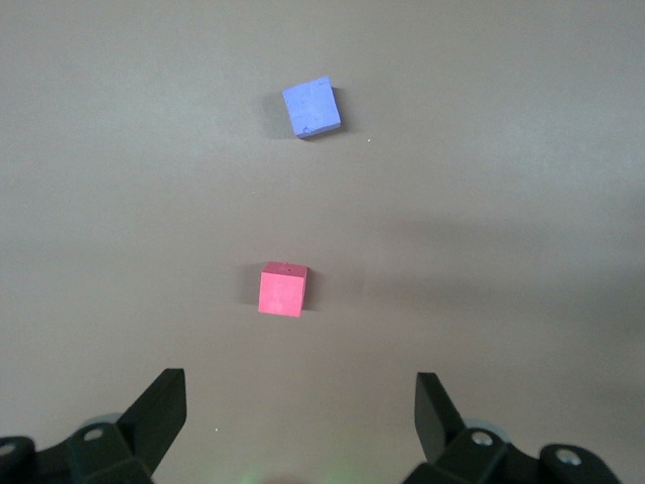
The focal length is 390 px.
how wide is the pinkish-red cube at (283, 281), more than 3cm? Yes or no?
Yes

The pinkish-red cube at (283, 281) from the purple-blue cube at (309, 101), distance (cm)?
24.0cm

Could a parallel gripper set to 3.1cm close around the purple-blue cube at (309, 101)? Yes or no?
No

